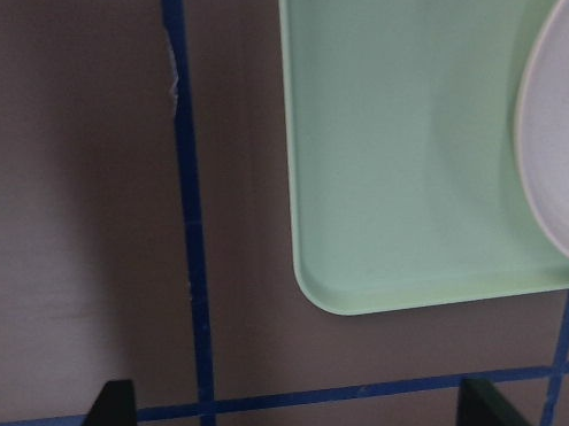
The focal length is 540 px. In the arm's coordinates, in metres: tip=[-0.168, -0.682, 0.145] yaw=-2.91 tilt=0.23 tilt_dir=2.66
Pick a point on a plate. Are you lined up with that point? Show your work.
Plate: at (564, 115)
Spot straight below the gripper: (236, 241)
Gap right in the picture ≈ 0.181 m
Gap up in the picture ≈ 0.061 m
Picture right, in the arm's axes = (cos(yaw), sin(yaw)) = (cos(-2.91), sin(-2.91)) = (-0.973, -0.230)
Picture up, in the arm's axes = (-sin(yaw), cos(yaw)) = (0.230, -0.973)
Move = gap right × picture right + gap up × picture up = 0.181 × (-0.973, -0.230) + 0.061 × (0.230, -0.973) = (-0.162, -0.101) m
Goal = tip + move = (-0.168, -0.682) + (-0.162, -0.101) = (-0.330, -0.783) m
Length of the move = √((-0.162)² + (-0.101)²) = 0.191 m
Lined up (within 0.02 m)? 0.191 ≥ 0.02, so no
